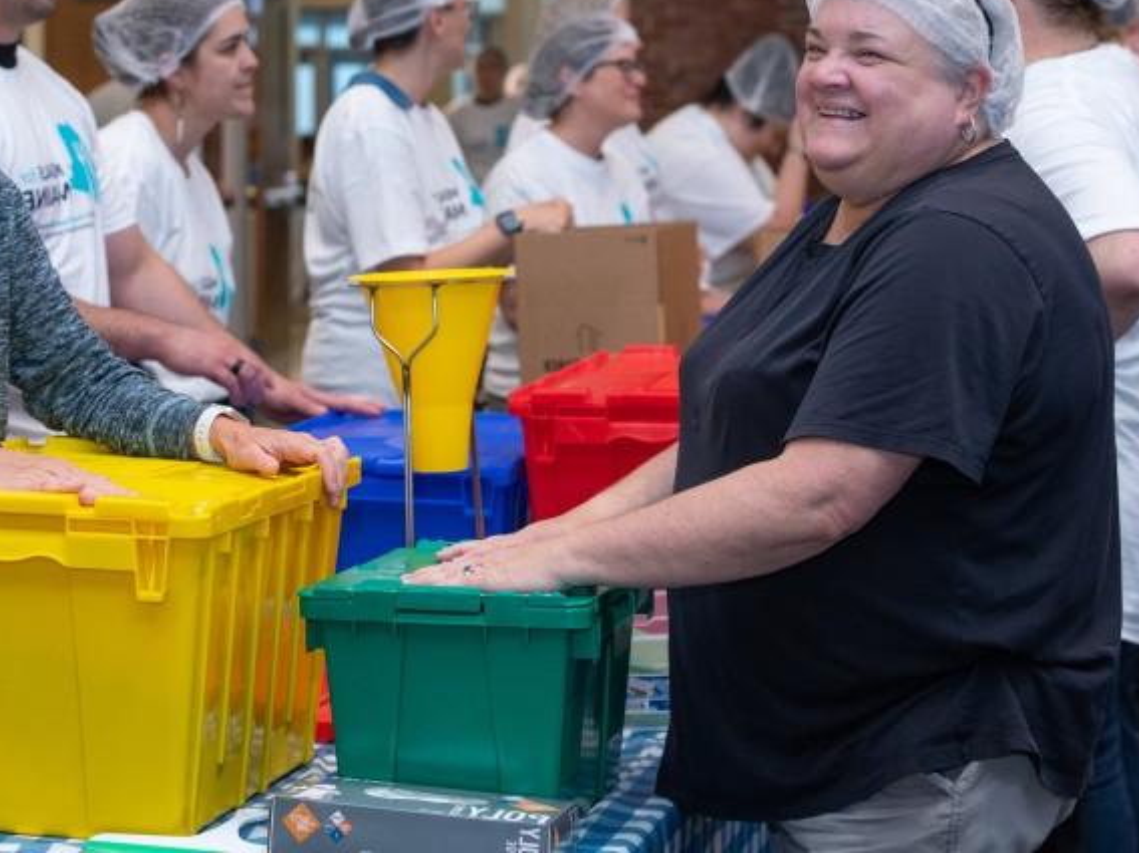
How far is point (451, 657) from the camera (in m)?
2.14
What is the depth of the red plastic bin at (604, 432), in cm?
290.2
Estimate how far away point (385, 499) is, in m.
2.89
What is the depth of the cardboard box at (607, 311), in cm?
415.6
